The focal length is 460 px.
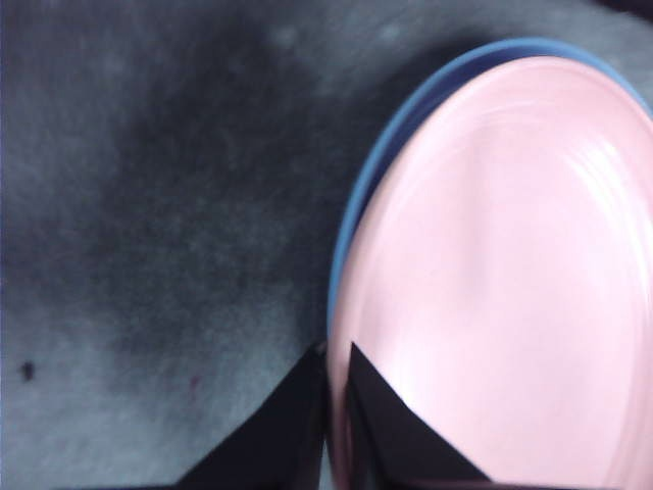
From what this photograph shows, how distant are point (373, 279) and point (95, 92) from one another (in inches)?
3.98

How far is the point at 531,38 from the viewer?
21.4cm

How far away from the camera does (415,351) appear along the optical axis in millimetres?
166

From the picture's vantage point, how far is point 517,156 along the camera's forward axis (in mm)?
197

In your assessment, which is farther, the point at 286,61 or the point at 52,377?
the point at 286,61

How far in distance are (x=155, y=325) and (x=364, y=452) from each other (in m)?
0.081

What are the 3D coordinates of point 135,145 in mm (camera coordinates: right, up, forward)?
(-58, 29, 135)

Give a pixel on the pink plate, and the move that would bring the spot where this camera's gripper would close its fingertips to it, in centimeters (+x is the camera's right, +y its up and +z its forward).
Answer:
(500, 296), offset (6.8, 0.9, 6.9)

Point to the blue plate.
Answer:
[352, 209]

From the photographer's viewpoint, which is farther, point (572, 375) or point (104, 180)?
point (572, 375)

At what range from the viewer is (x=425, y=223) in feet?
0.567

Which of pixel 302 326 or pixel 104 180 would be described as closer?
pixel 104 180

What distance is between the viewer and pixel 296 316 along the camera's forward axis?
0.522 ft

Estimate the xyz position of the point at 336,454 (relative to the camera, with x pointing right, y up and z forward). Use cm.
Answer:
(0.0, -4.5, 10.0)

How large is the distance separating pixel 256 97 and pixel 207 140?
0.074 ft

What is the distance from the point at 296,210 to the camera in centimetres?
15.9

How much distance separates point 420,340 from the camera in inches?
6.62

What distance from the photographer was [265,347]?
15.4cm

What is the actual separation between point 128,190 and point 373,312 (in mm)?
86
